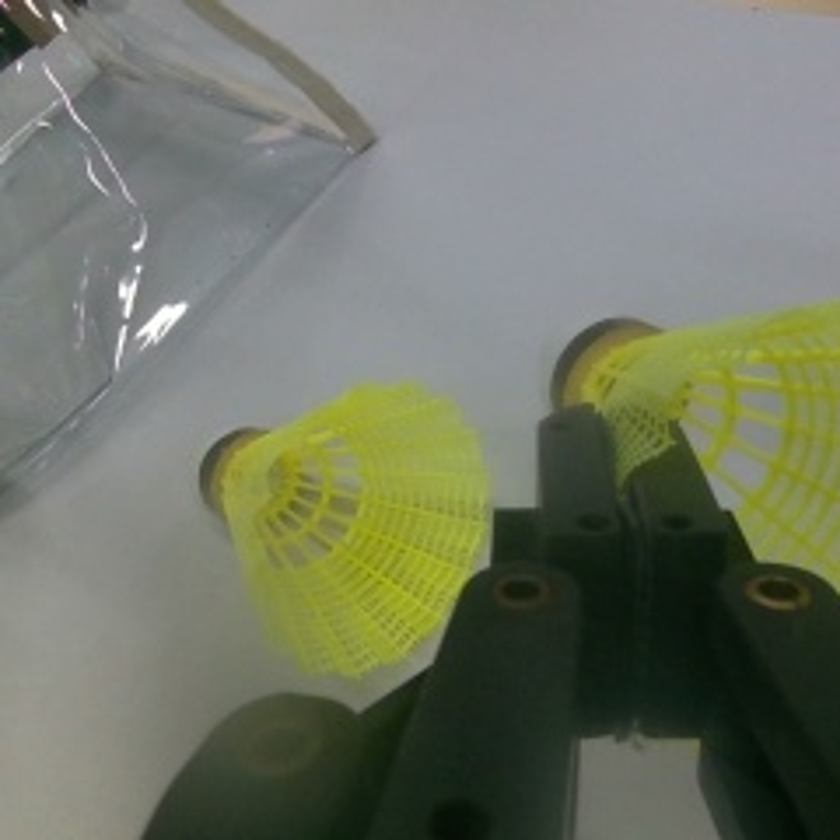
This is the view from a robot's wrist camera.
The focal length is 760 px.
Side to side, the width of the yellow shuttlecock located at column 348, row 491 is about 6 cm.
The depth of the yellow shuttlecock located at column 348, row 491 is 20 cm.
